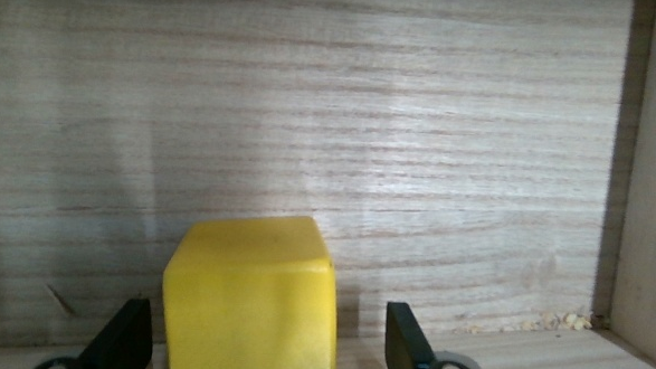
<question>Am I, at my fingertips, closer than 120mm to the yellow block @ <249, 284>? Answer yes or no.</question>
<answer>yes</answer>
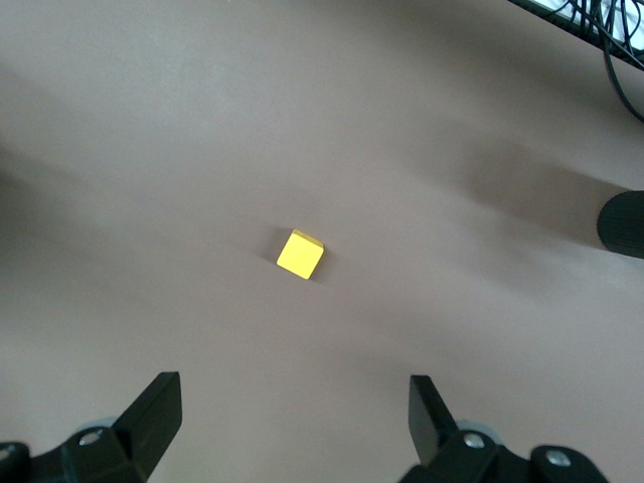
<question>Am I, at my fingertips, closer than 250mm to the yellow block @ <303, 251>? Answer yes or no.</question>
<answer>no</answer>
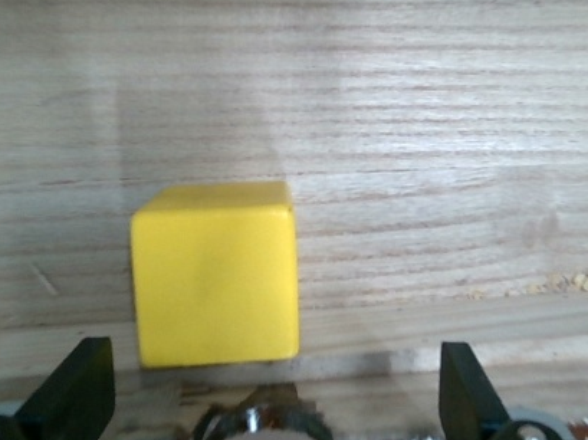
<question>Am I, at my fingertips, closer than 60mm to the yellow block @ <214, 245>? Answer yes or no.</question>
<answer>yes</answer>
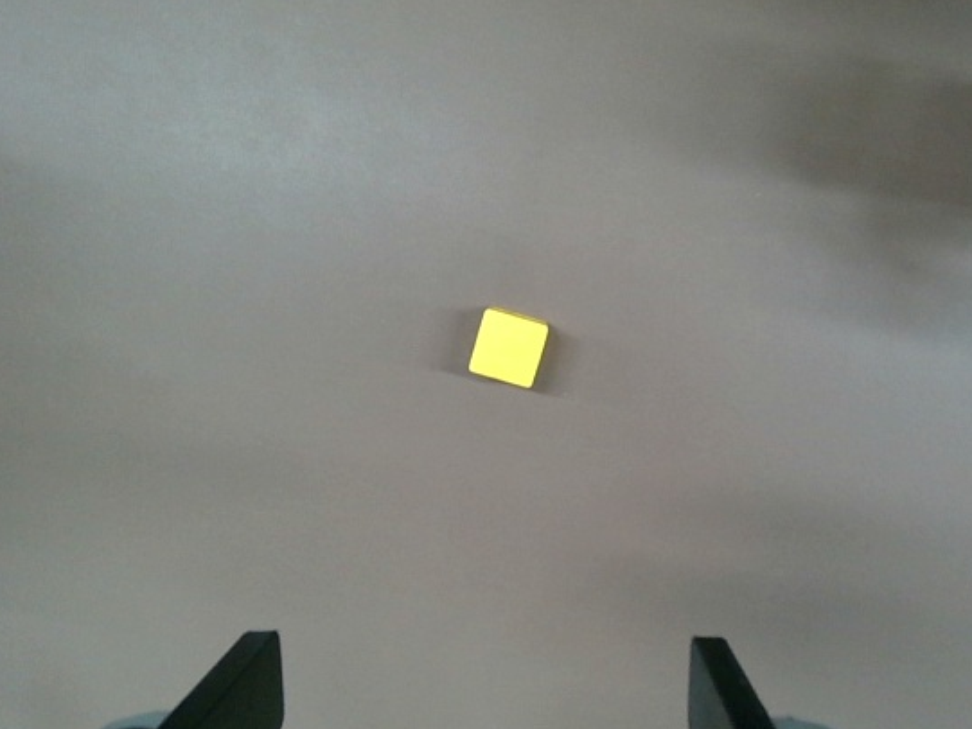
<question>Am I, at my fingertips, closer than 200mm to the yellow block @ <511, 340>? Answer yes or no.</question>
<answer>no</answer>
